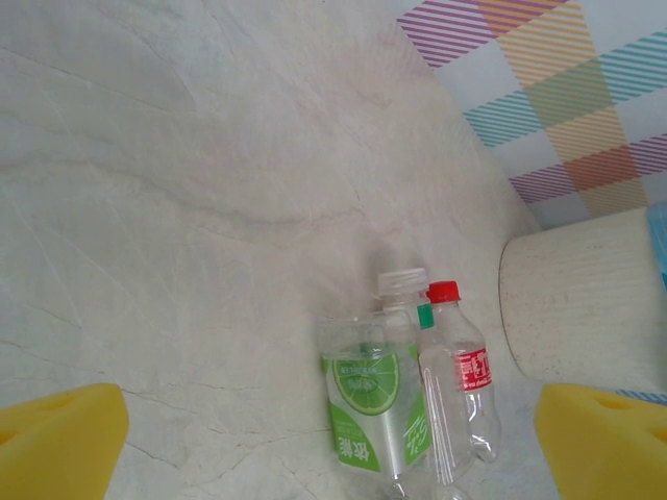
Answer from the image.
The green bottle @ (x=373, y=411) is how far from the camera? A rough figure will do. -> about 26 cm
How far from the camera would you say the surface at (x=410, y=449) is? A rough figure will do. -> about 26 cm
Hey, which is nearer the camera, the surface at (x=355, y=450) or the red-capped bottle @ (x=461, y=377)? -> the surface at (x=355, y=450)
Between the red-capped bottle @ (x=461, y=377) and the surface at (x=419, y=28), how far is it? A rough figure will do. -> about 41 cm
